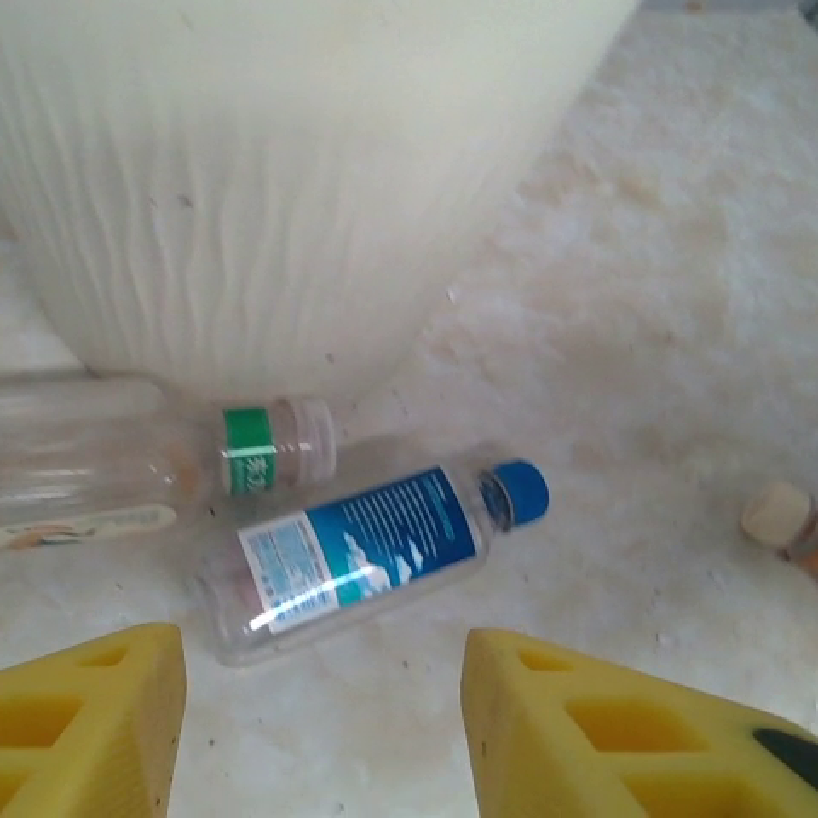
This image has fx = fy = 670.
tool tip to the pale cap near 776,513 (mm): 343
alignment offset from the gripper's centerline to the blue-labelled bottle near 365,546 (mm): 16 to the right; 88 down
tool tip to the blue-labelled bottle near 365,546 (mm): 169
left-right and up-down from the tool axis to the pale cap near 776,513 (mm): 234 to the right; 125 down
